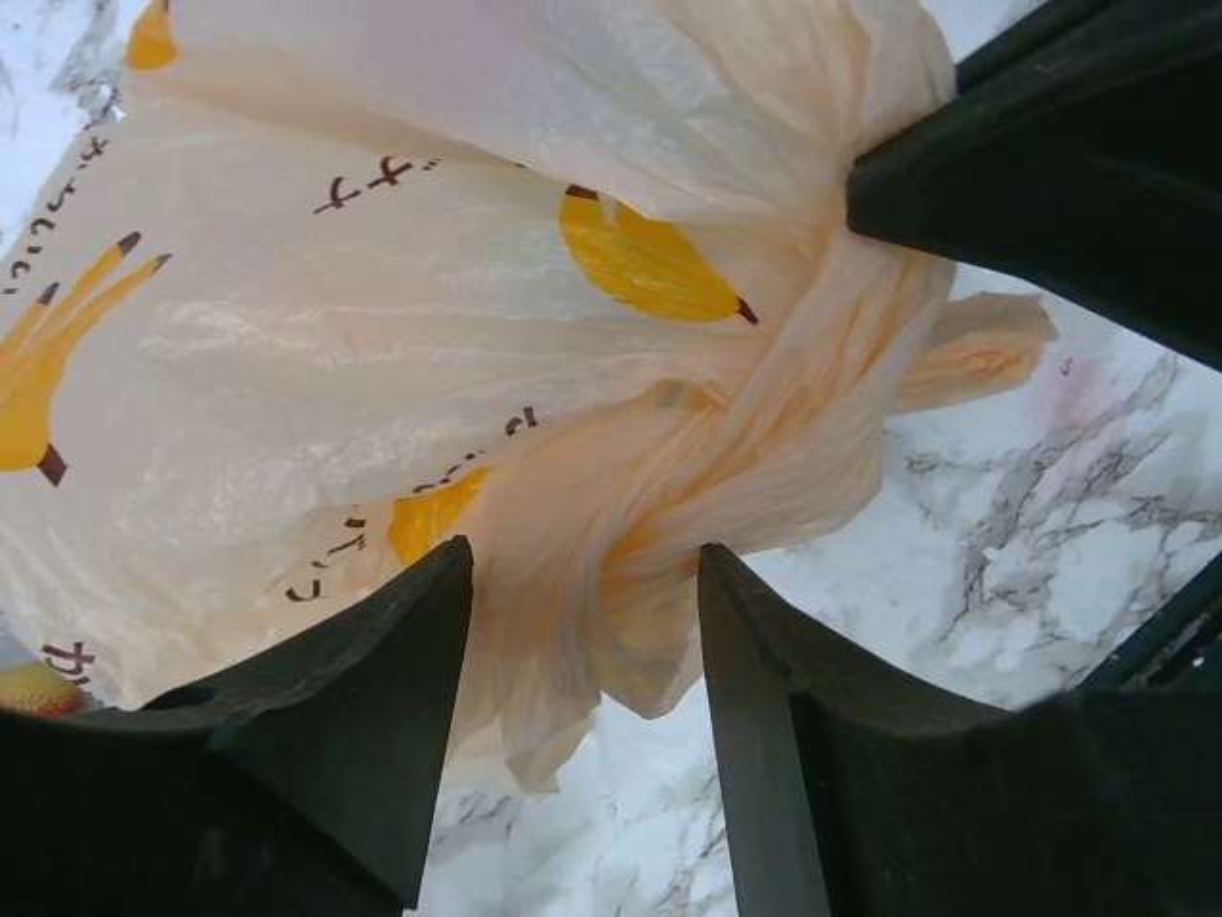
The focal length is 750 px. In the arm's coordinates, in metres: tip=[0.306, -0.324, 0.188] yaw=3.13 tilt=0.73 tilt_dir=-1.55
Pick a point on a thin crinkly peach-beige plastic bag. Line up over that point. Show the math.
Thin crinkly peach-beige plastic bag: at (401, 276)
Spot straight below the gripper: (584, 561)
Gap right in the image ≈ -0.036 m
Gap up in the image ≈ 0.057 m
Image right, in the arm's axes = (cos(yaw), sin(yaw)) = (cos(3.13), sin(3.13)) = (-1.000, 0.012)
Image up, in the arm's axes = (-sin(yaw), cos(yaw)) = (-0.012, -1.000)
Move = gap right × image right + gap up × image up = -0.036 × (-1.000, 0.012) + 0.057 × (-0.012, -1.000) = (0.035, -0.057) m
New position = tip + move = (0.306, -0.324) + (0.035, -0.057) = (0.341, -0.381) m
Distance to move = √(0.035² + (-0.057)²) = 0.067 m
Already lined up (within 0.02 m)? 0.067 ≥ 0.02, so no
